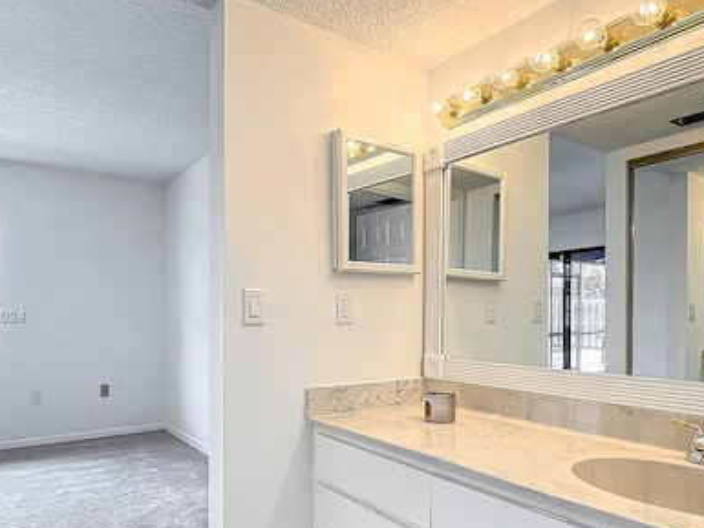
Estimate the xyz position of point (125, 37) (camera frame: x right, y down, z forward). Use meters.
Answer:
(-1.01, -1.00, 2.59)

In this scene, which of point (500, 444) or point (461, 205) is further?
point (461, 205)

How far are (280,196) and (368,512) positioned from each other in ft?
3.59

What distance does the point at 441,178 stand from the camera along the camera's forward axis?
223 cm

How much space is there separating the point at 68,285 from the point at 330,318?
3782 millimetres

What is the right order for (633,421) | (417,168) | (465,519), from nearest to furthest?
1. (465,519)
2. (633,421)
3. (417,168)

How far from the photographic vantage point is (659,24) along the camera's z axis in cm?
151

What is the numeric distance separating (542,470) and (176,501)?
108 inches

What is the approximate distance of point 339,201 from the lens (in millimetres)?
2020

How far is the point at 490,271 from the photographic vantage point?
206 centimetres

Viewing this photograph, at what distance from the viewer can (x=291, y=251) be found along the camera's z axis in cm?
193

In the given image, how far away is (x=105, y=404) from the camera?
499 centimetres

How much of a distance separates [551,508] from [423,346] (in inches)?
45.8

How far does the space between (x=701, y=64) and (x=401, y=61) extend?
3.75ft

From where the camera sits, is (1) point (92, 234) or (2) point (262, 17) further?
(1) point (92, 234)

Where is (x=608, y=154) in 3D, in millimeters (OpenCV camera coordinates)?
(814, -341, 1708)

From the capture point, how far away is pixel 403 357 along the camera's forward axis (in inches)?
86.1

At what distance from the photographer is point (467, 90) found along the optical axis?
206cm

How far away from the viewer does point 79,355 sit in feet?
16.1

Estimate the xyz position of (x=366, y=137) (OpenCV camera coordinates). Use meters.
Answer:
(0.06, -0.47, 2.12)

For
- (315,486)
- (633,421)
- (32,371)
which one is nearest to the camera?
(633,421)

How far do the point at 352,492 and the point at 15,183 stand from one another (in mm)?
4408
